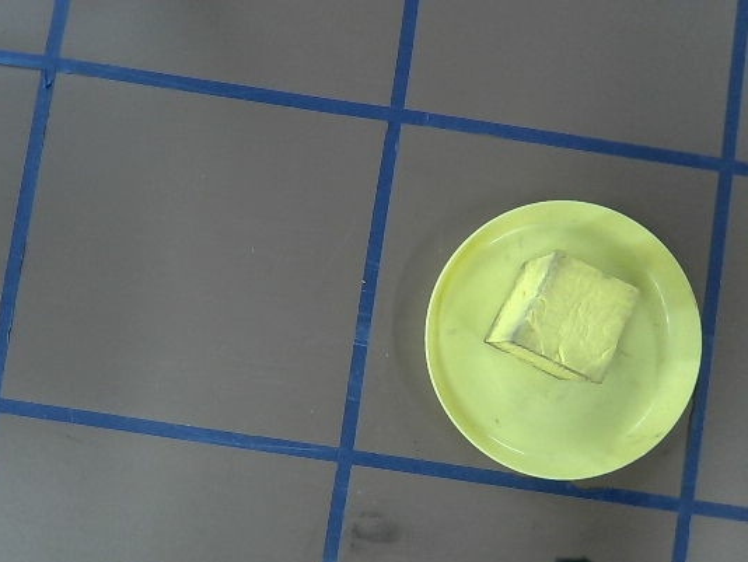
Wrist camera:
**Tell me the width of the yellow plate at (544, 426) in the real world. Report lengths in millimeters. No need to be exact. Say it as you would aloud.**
One hundred eighty-five millimetres.

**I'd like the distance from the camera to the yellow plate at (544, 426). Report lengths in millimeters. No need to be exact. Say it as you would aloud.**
Four hundred thirty-eight millimetres.

